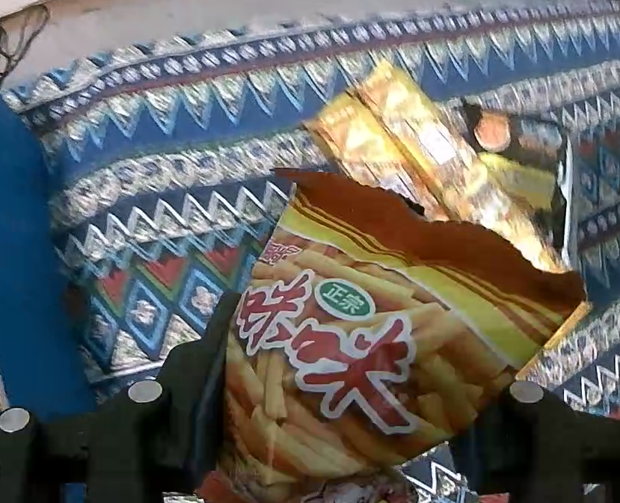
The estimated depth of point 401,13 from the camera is 332 mm.
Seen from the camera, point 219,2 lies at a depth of 791 mm.
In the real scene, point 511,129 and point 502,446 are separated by 289 mm, point to point.
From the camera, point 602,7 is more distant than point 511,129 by 70 mm.
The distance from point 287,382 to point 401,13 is 343 mm.
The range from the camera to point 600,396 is 276 mm.
